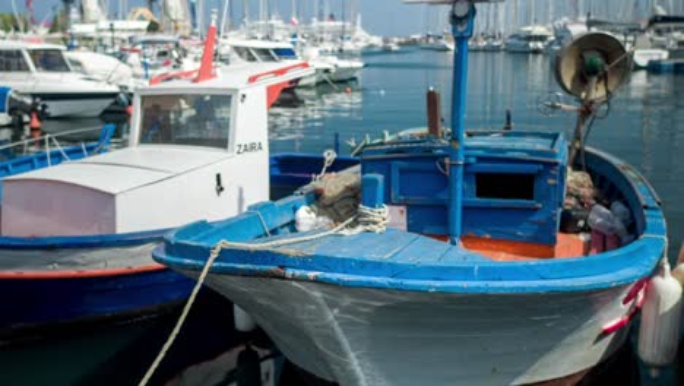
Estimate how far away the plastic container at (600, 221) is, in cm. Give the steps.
Endpoints: (602, 205), (602, 233)
Actual span ≈ 27.9 cm
Span in the image = 233 − 205 = 28 px
Focal length ≈ 740 px
Depth = focal length × actual span ÷ span in the image = 740 × 27.9 ÷ 28 = 737.4 cm
